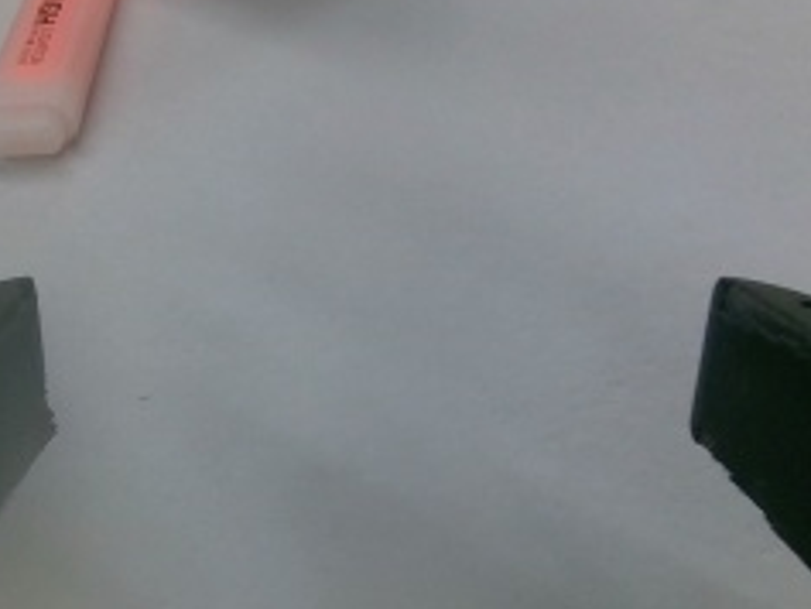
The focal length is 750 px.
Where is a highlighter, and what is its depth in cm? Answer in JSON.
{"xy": [35, 94], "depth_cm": 18.0}
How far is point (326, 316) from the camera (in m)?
0.152
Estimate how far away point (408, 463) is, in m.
0.132
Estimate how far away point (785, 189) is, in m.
0.165
